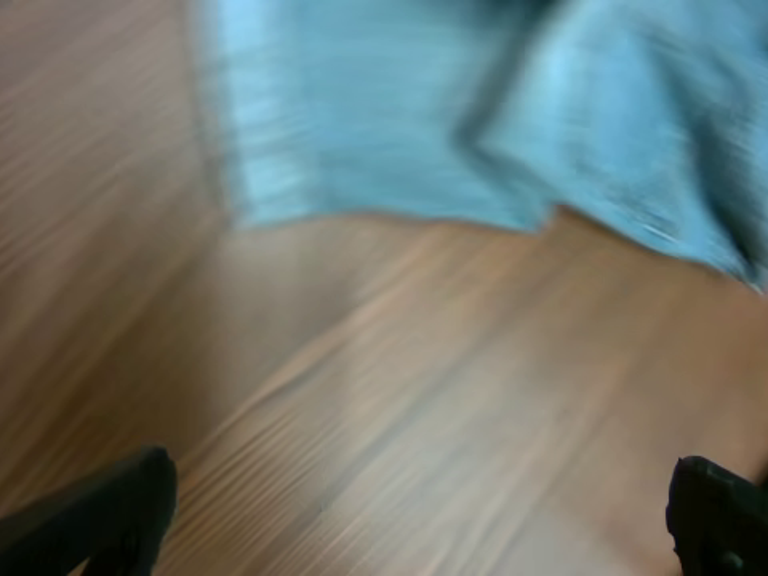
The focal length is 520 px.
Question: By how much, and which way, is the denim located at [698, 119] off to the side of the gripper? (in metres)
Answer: Right by 0.197m.

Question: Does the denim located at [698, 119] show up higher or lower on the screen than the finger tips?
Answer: Higher.

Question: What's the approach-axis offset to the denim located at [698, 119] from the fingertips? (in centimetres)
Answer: About 31.6cm.

